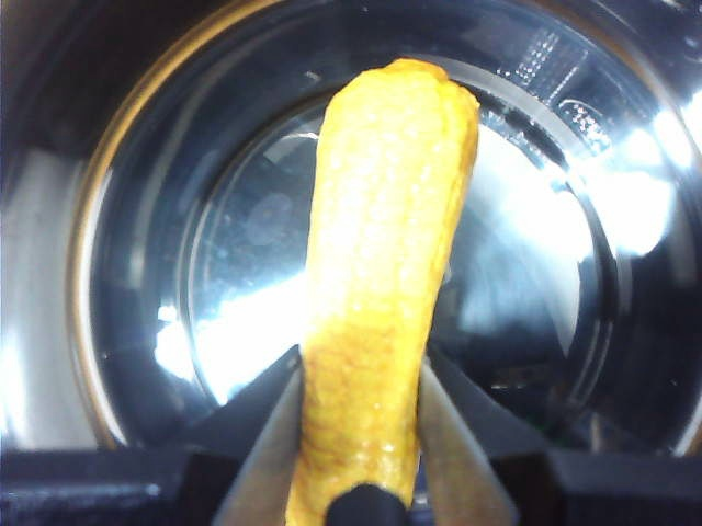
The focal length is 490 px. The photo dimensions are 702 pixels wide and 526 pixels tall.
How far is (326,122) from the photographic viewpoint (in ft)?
0.399

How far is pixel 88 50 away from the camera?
0.395 ft

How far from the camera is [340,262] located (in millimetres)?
114

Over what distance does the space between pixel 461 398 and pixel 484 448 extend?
1.8 centimetres

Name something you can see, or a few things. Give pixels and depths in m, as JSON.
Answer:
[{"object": "corn", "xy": [384, 274], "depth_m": 0.112}]

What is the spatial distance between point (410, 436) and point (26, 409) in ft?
0.325

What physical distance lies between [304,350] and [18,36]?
0.306 feet

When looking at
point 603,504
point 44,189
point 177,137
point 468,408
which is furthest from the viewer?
point 177,137

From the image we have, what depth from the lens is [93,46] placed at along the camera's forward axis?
121 millimetres

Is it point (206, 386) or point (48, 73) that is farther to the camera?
point (206, 386)

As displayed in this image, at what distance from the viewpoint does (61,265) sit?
14.2 centimetres

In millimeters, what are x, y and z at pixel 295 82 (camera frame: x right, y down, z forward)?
(-20, -57, 157)

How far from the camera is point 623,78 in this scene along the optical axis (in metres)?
0.128

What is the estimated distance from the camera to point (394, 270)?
112mm

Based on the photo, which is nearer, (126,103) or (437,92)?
(437,92)

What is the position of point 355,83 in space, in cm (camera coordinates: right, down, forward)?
(-0.1, -4.3, 11.9)

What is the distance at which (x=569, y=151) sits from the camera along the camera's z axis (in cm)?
15.3

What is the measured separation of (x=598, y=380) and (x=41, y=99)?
0.173 m
